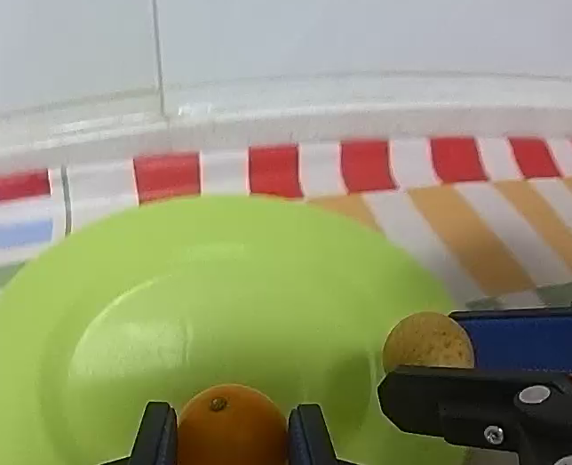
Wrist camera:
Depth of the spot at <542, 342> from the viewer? Looks like 5.3 in.
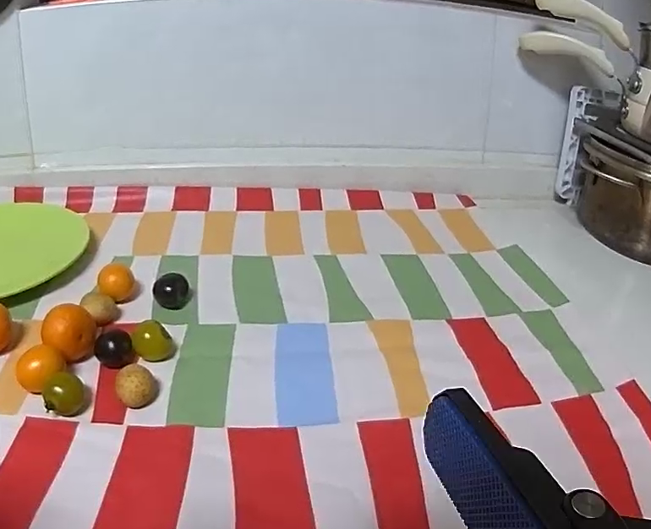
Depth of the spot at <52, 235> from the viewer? Looks like 18.7 in.
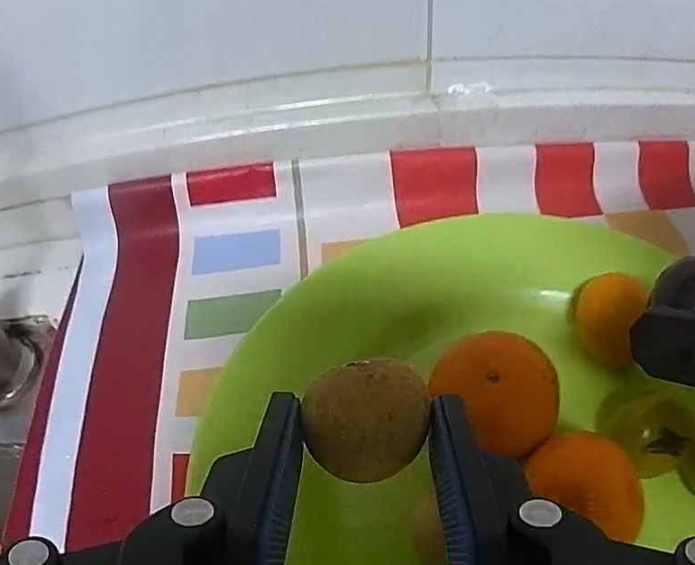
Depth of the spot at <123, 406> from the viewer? Looks like 7.7 in.
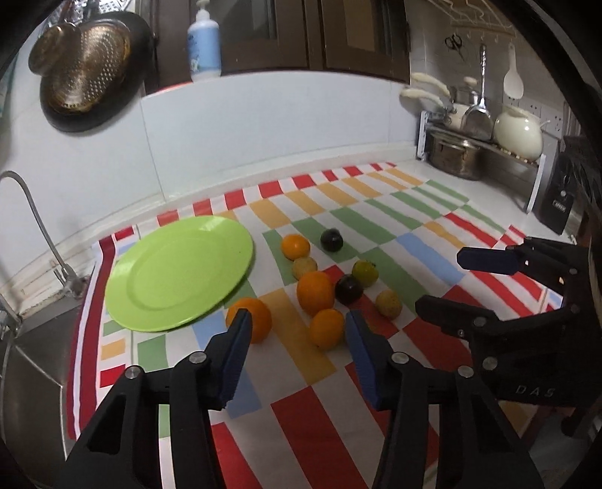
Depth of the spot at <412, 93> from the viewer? Looks like 18.0 in.
